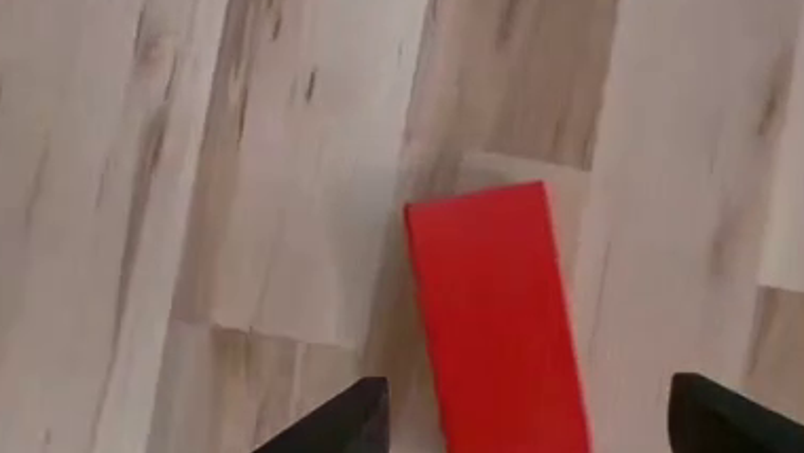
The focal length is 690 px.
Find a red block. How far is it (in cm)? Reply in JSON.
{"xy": [481, 233], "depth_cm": 14.1}
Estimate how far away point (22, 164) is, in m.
0.148
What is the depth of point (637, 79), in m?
0.159
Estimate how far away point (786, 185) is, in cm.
16.1
